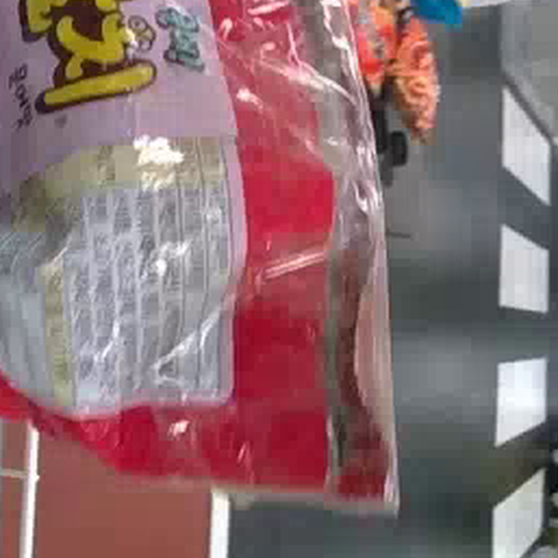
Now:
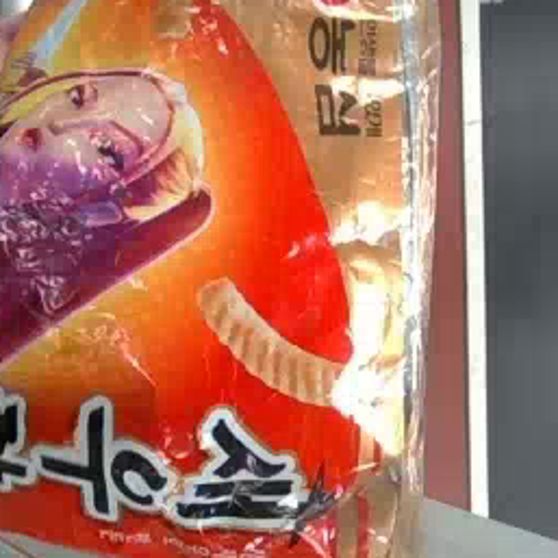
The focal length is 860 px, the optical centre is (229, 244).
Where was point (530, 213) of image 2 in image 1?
[272, 533]
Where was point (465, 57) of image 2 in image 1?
hidden
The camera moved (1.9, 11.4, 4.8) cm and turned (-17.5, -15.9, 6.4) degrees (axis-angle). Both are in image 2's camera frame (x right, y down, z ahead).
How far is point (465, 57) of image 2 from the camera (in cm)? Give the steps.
Match in image 1: hidden, so can't triangulate
Depth ~ 228.5 cm
